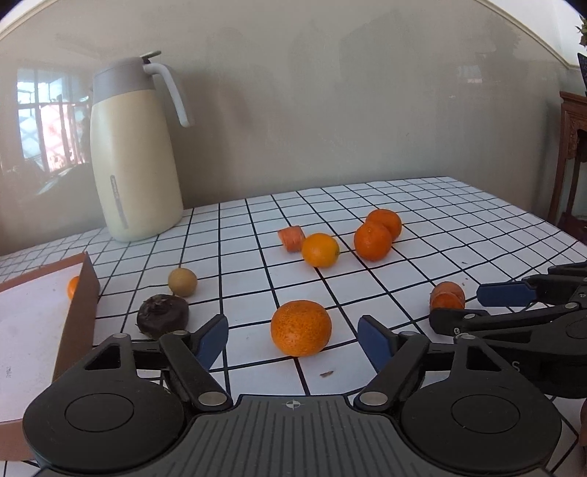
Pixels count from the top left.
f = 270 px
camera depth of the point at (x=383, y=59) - 45cm.
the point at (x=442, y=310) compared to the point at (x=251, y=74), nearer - The point at (x=442, y=310).
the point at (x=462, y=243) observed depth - 30cm.
